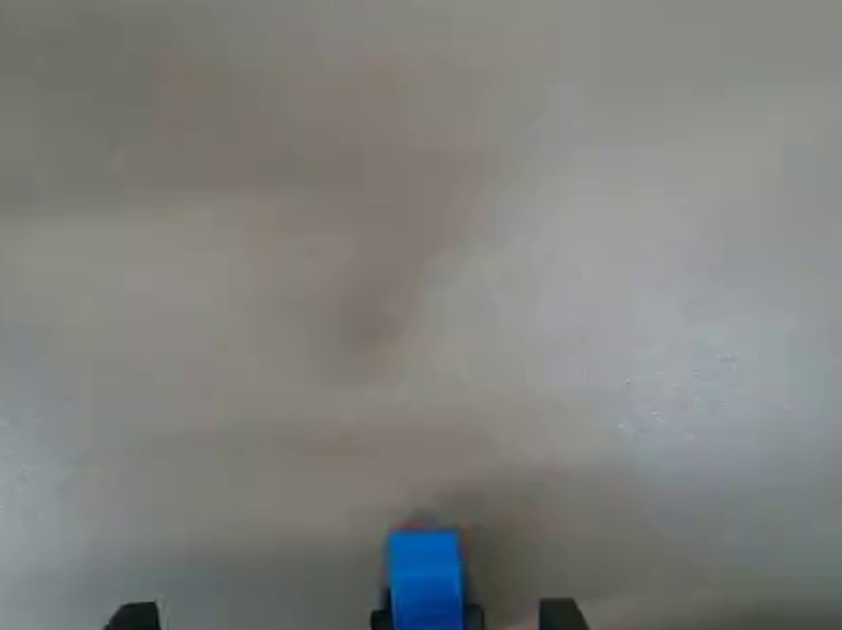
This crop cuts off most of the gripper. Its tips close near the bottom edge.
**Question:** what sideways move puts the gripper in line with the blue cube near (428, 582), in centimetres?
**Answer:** That's 1.7 centimetres right.

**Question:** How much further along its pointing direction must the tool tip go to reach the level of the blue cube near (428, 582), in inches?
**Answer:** About 1.2 inches along the axis.

